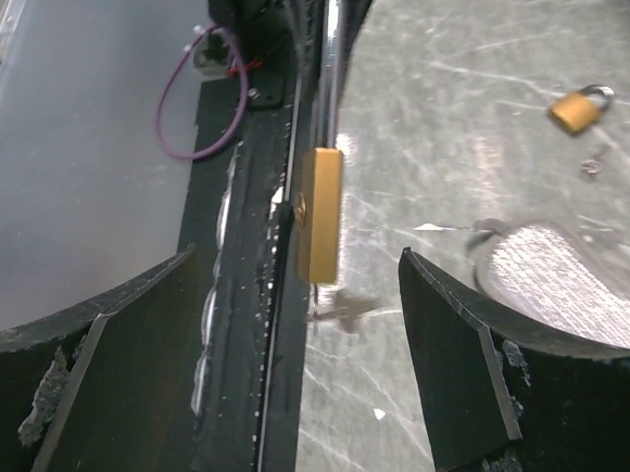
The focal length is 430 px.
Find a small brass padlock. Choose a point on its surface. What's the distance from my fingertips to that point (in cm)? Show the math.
Where the fingertips would meet: pixel (297, 262), depth ≈ 14.9 cm
Small brass padlock: pixel (574, 111), depth ≈ 41.0 cm
Ahead = object depth - fingertip depth = 41.0 - 14.9 = 26.1 cm
Right of the fingertips ≈ 25.8 cm
Down from the fingertips ≈ -11.4 cm
Distance = sqrt(ahead^2 + right^2 + down^2) = sqrt(26.1^2 + 25.8^2 + (-11.4)^2) = 38.4 cm
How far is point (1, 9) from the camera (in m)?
0.73
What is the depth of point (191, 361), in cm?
42.9
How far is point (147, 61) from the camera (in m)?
0.59
